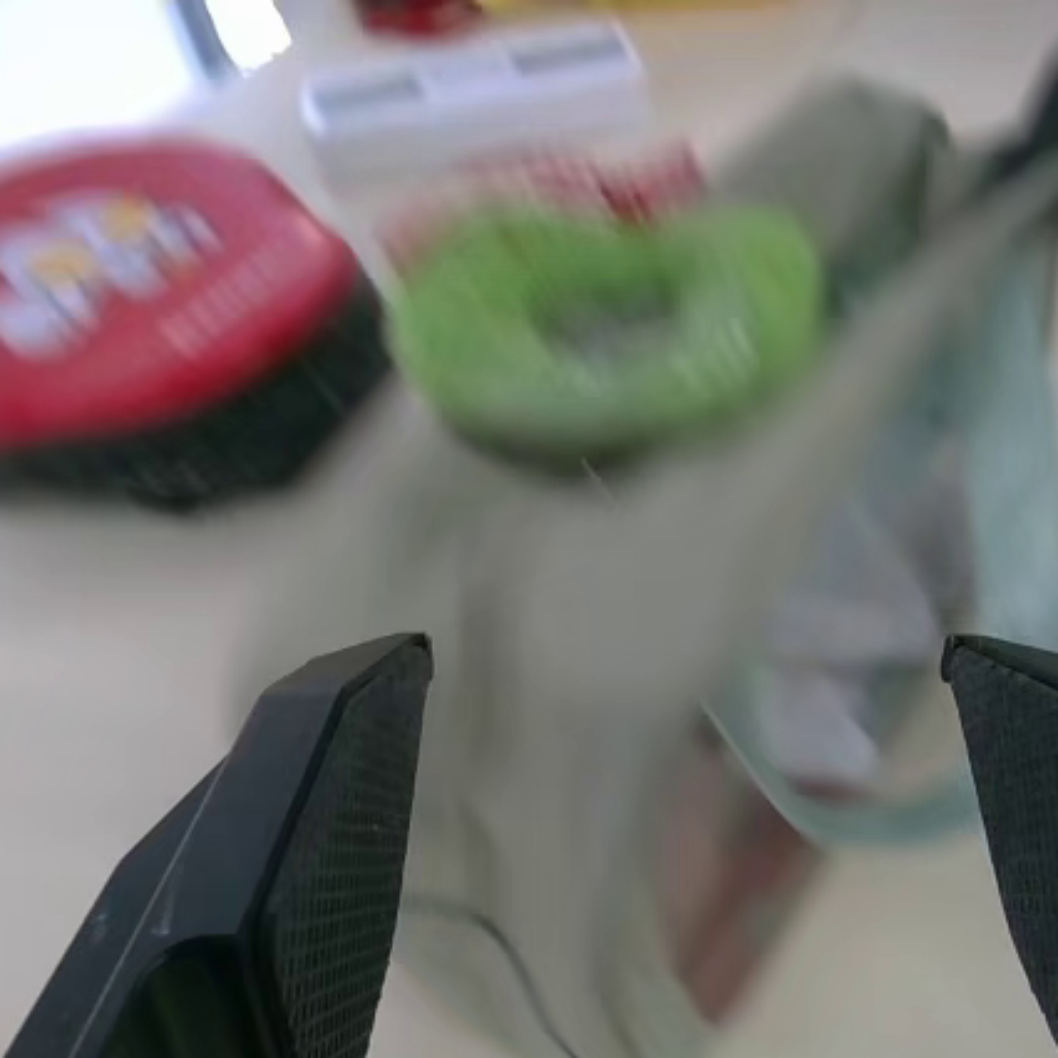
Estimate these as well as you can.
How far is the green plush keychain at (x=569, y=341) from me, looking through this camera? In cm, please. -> I'd estimate 17cm.
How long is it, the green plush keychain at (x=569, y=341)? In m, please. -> Approximately 0.07m.
